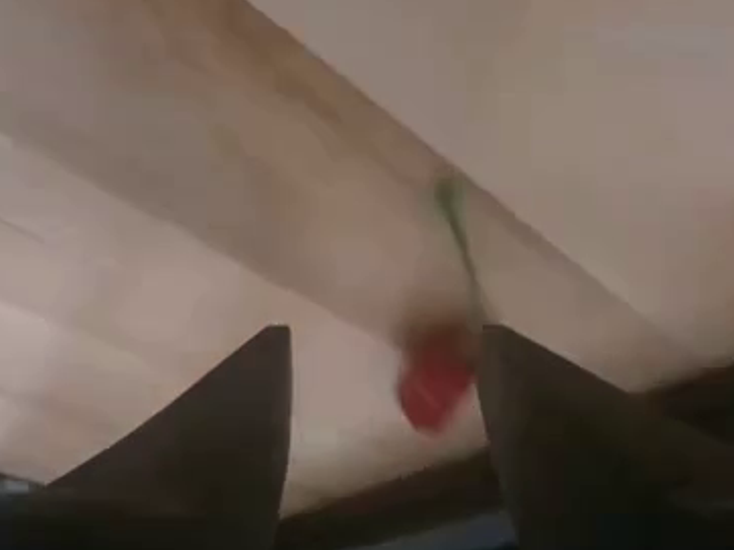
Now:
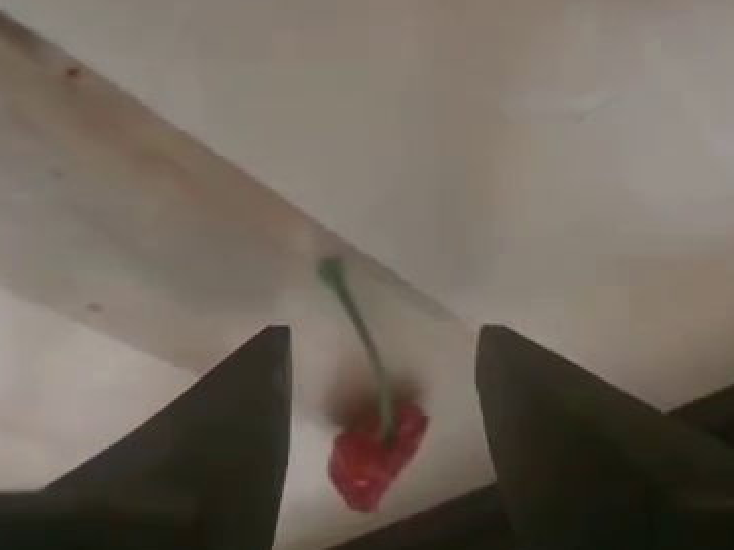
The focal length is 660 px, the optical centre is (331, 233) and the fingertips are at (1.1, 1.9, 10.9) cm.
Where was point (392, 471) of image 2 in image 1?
[462, 397]
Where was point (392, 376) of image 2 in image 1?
[481, 302]
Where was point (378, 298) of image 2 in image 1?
[484, 225]
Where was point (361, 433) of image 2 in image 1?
[440, 353]
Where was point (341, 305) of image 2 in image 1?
[445, 230]
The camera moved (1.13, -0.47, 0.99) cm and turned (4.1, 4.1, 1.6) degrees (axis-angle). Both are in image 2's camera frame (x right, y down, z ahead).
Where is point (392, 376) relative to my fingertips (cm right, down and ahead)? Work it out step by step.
Match in image 1: (481, 302)
Lens distortion: small
Corrected for the turn = (481, 302) rotated by (-4.1, -4.1, -1.6) degrees = (436, 345)
Disparity in x = 436 − 392 = 44 px
Pixels from centre = 436 − 331 = 105 px
Depth = (focal length × move right − pixels from centre × move ahead) ÷ disparity = (660 × 1.13 − 105 × 0.99) ÷ 44 = (745.8 − 103.95) ÷ 44 = 641.85 ÷ 44 = 14.6 cm
Right of the camera = (x − centre x) × depth ÷ focal length = (392 − 331) × 14.6 ÷ 660 = 1.3 cm
Down from the camera = (y − centre y) × depth ÷ focal length = (376 − 233) × 14.6 ÷ 660 = 3.2 cm
Offset = (right, down, depth) − fingertips = (1.3, 3.2, 14.6) − (1.1, 1.9, 10.9) = (0.2, 1.3, 3.7) cm
If I closed now, would that point be between the fingertips? no
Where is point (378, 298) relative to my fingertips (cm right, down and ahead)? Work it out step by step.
Match in image 1: (484, 225)
Lens distortion: small
Corrected for the turn = (484, 225) rotated by (-4.1, -4.1, -1.6) degrees = (436, 269)
Disparity in x = 436 − 378 = 58 px
Pixels from centre = 436 − 331 = 105 px
Depth = (focal length × move right − pixels from centre × move ahead) ÷ disparity = (660 × 1.13 − 105 × 0.99) ÷ 58 = (745.8 − 103.95) ÷ 58 = 641.85 ÷ 58 = 11.1 cm
Right of the camera = (x − centre x) × depth ÷ focal length = (378 − 331) × 11.1 ÷ 660 = 0.8 cm
Down from the camera = (y − centre y) × depth ÷ focal length = (298 − 233) × 11.1 ÷ 660 = 1.1 cm
Offset = (right, down, depth) − fingertips = (0.8, 1.1, 11.1) − (1.1, 1.9, 10.9) = (-0.3, -0.8, 0.2) cm
If I closed now, would that point be between the fingertips? yes
